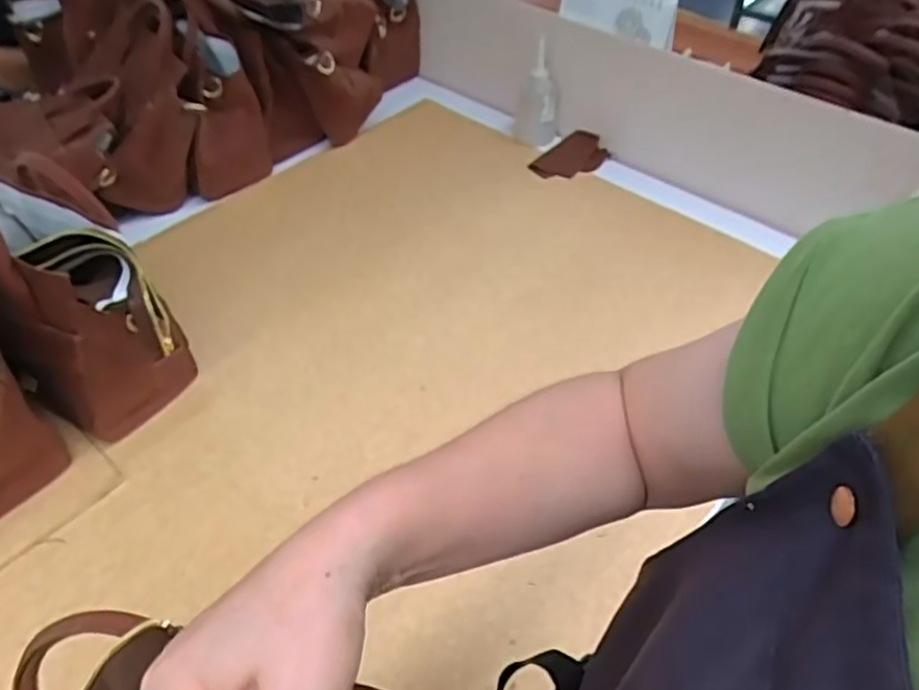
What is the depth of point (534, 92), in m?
1.057
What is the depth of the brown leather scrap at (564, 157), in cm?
108.5
